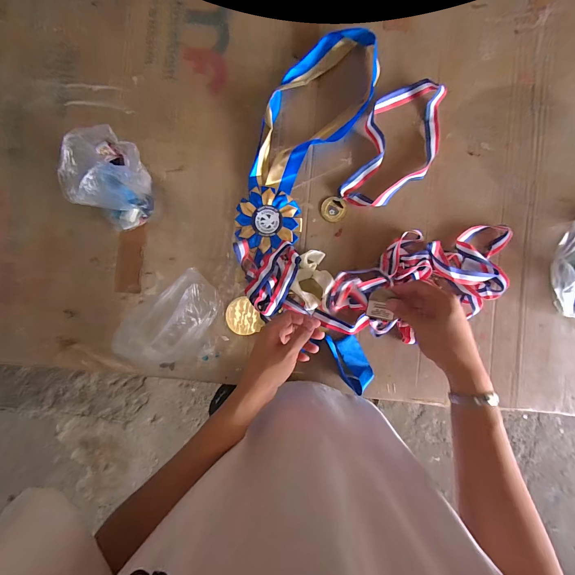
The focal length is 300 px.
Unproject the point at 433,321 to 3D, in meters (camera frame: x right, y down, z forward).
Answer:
(0.178, 0.041, 0.369)

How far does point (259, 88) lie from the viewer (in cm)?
60.9

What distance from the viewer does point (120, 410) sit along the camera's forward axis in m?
1.33

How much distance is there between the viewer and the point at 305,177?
0.59 metres

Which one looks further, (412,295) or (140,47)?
(140,47)

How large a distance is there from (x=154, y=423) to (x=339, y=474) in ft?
4.18

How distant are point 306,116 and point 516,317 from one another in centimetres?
56.3

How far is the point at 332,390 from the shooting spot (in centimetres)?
54.7

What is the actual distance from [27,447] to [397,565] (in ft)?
5.86

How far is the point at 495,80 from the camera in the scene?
0.60m

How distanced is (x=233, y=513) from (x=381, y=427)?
264mm

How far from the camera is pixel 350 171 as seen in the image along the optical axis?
23.15 inches

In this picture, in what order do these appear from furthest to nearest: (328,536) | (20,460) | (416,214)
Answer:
(20,460) → (416,214) → (328,536)

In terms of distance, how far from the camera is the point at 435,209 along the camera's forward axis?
59.4cm

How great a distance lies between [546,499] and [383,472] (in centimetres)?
162.4

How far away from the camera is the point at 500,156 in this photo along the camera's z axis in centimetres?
59.5

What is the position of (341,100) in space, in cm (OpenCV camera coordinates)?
(10.6, -36.9, 60.0)

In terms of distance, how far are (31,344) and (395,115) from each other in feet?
2.80

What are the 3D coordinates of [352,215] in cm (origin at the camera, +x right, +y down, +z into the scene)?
(12.5, -13.9, 58.7)

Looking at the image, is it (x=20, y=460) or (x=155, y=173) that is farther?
(x=20, y=460)

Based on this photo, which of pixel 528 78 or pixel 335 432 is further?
pixel 528 78

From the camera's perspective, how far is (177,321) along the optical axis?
540 mm

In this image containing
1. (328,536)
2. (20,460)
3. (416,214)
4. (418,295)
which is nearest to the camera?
(328,536)
